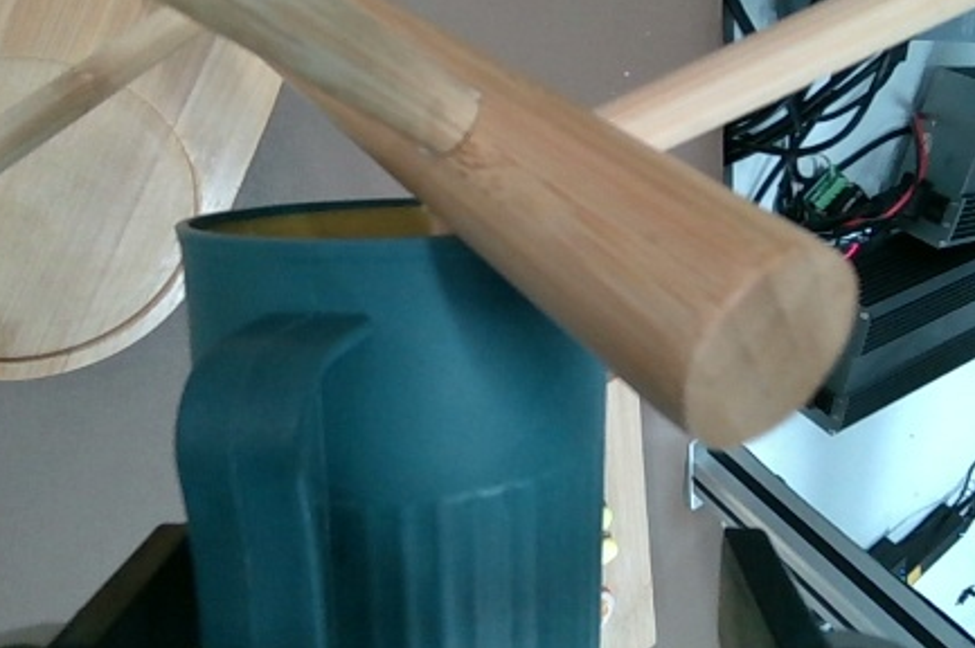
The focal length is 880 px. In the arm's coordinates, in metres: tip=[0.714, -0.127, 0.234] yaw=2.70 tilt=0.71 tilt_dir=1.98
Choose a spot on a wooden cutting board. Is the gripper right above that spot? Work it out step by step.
Wooden cutting board: pixel (50, 271)
Spot straight below the gripper: (461, 578)
Gap right in the image ≈ -0.047 m
Gap up in the image ≈ -0.033 m, after correcting for the viewing angle (in raw pixels, the point is above the landing spot)
Image right, in the arm's axes = (cos(yaw), sin(yaw)) = (cos(2.70), sin(2.70)) = (-0.904, 0.427)
Image up, in the arm's axes = (-sin(yaw), cos(yaw)) = (-0.427, -0.904)
Move = gap right × image right + gap up × image up = -0.047 × (-0.904, 0.427) + (-0.033) × (-0.427, -0.904) = (0.057, 0.010) m
New position = tip + move = (0.714, -0.127) + (0.057, 0.010) = (0.771, -0.117) m
Distance to move = √(0.057² + 0.010²) = 0.058 m
Lined up (within 0.02 m)? 0.058 ≥ 0.02, so no
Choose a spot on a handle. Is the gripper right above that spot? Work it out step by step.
Handle: pixel (251, 430)
Spot straight below the gripper: (461, 578)
Gap right in the image ≈ -0.034 m
Gap up in the image ≈ 0.062 m
Image right, in the arm's axes = (cos(yaw), sin(yaw)) = (cos(2.70), sin(2.70)) = (-0.904, 0.427)
Image up, in the arm's axes = (-sin(yaw), cos(yaw)) = (-0.427, -0.904)
Move = gap right × image right + gap up × image up = -0.034 × (-0.904, 0.427) + 0.062 × (-0.427, -0.904) = (0.004, -0.071) m
New position = tip + move = (0.714, -0.127) + (0.004, -0.071) = (0.718, -0.198) m
Distance to move = √(0.004² + (-0.071)²) = 0.071 m
Lined up (within 0.02 m)? 0.071 ≥ 0.02, so no
